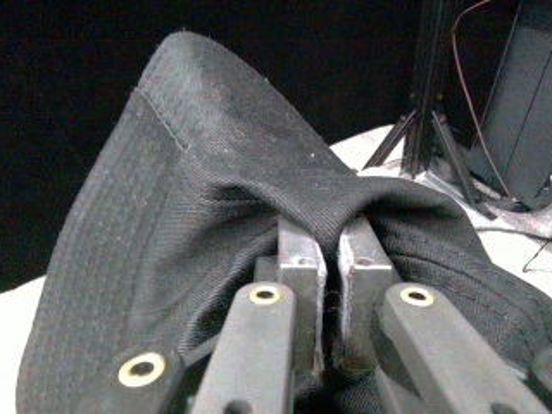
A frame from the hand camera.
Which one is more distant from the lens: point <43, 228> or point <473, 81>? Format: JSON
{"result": "point <473, 81>"}
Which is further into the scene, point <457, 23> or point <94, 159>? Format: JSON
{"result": "point <457, 23>"}
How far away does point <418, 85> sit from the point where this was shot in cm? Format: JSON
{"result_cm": 131.7}
